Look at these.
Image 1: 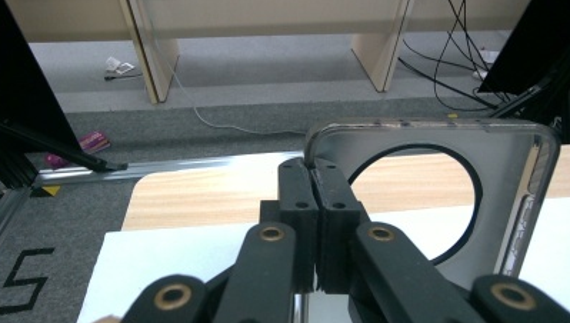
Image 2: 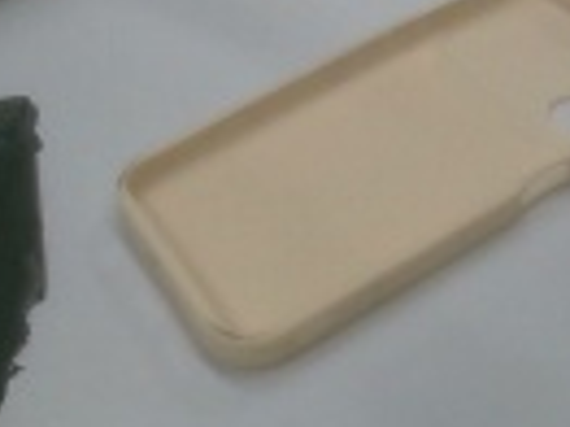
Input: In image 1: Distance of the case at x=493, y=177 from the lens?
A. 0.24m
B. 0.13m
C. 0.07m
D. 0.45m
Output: B. 0.13m
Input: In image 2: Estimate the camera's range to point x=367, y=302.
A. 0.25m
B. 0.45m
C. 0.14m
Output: A. 0.25m
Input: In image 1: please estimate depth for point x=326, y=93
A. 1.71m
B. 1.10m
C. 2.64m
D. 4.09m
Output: A. 1.71m
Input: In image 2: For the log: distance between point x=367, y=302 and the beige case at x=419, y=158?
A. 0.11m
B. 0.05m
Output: B. 0.05m
